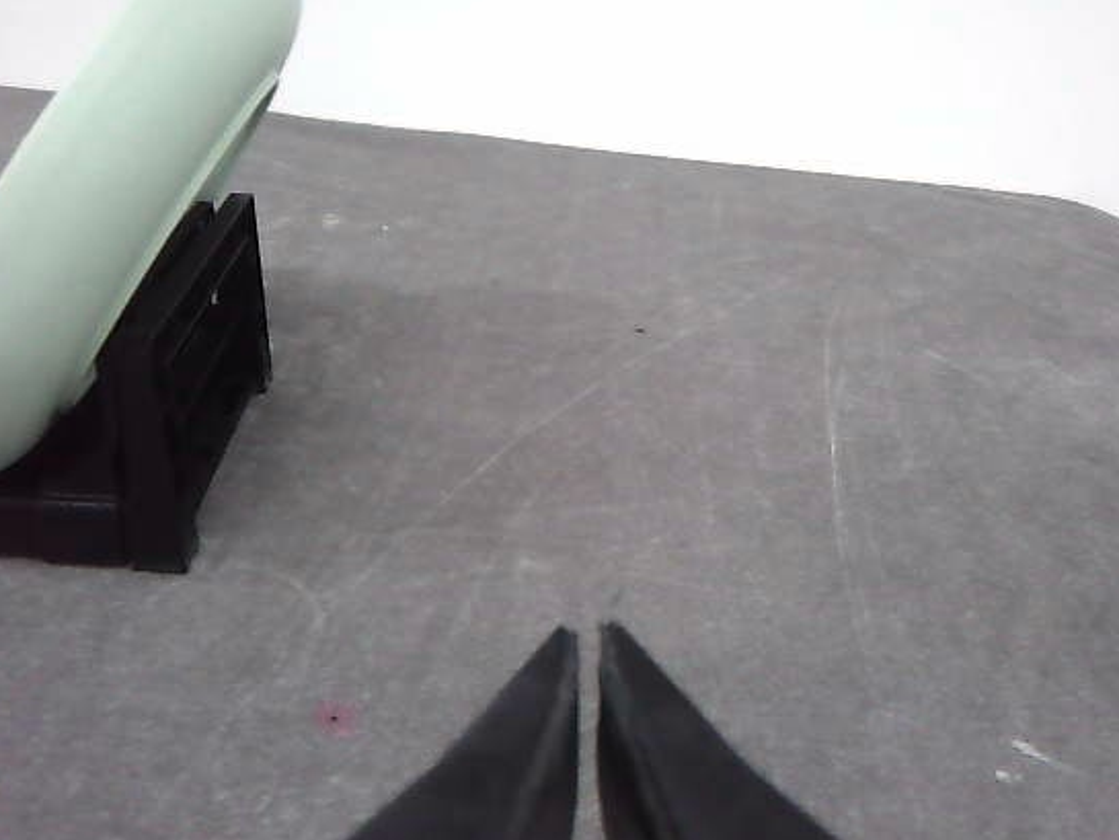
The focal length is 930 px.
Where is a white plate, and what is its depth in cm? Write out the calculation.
Location: (142, 134)
Edges: (15, 157), (156, 249)
Size in pixels = √((156 − 15)² + (249 − 157)²) = 168 px
True size ≈ 3.9 cm
Distance from the camera = focal length × true size / size in pixels = 930 × 3.9 / 168 = 21.6 cm
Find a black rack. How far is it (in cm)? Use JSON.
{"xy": [105, 493], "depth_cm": 27.3}
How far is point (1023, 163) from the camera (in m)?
0.698
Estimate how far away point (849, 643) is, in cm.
29.3
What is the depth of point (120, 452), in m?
0.263
